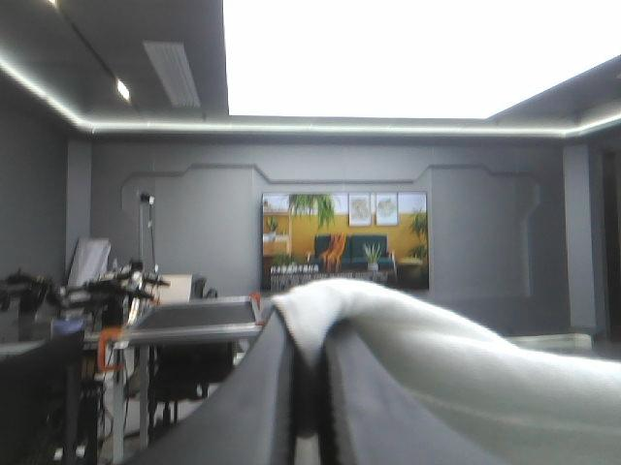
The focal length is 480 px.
Distance of the spot at pixel (344,149) from camera < 2 m? (yes/no)
=> No
How far away does the spot at pixel (487,202) sit from the point where this was shot? No need to be exact.
=> 3.7 m
How far away does the spot at pixel (523,318) sit from the point where this was shot? No need to be exact.
=> 3.7 m
